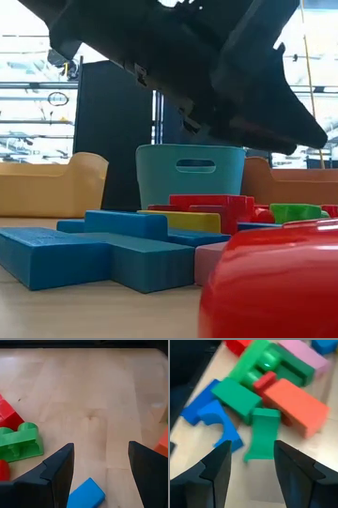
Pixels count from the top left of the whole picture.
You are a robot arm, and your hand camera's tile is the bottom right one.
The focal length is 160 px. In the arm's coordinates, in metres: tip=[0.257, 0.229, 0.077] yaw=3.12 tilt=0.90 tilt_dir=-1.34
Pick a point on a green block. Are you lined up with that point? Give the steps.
Green block: at (260, 434)
Spot straight below the gripper: (268, 470)
Error right in the picture ≈ -0.005 m
Error up in the picture ≈ 0.038 m
Picture right, in the arm's axes = (cos(yaw), sin(yaw)) = (cos(3.12), sin(3.12)) = (-1.000, 0.022)
Picture up, in the arm's axes = (-sin(yaw), cos(yaw)) = (-0.022, -1.000)
Move = error right × picture right + error up × picture up = -0.005 × (-1.000, 0.022) + 0.038 × (-0.022, -1.000) = (0.004, -0.038) m
New position = tip + move = (0.257, 0.229) + (0.004, -0.038) = (0.261, 0.191) m
Distance to move = √(0.004² + (-0.038)²) = 0.038 m
Lined up (within 0.02 m)? 0.038 ≥ 0.02, so no
